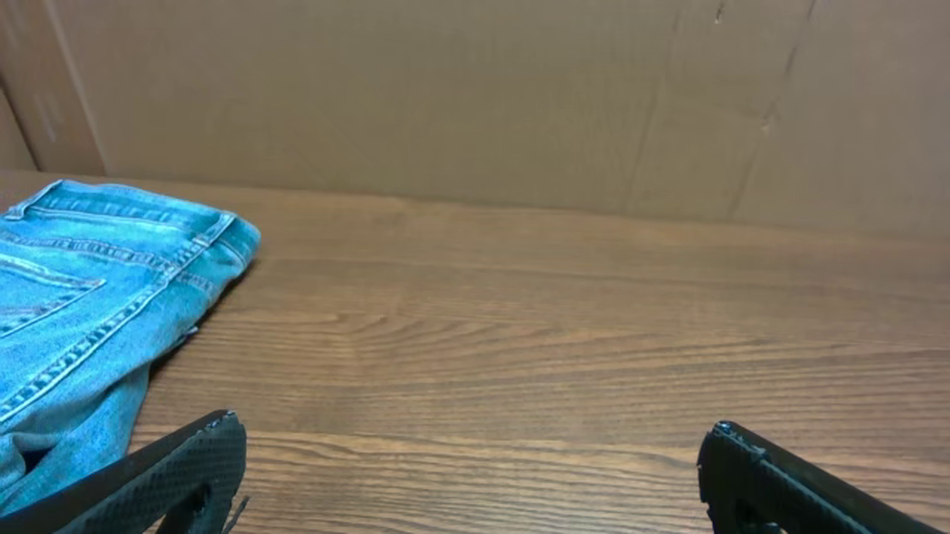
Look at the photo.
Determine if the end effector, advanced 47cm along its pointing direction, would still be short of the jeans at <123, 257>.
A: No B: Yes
A
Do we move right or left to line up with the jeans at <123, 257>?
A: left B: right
A
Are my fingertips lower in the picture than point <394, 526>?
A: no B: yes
A
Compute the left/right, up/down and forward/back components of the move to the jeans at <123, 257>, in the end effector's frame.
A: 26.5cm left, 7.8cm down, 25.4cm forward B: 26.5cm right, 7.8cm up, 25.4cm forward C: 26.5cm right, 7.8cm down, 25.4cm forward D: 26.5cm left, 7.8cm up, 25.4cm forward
A
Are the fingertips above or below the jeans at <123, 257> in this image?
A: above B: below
B
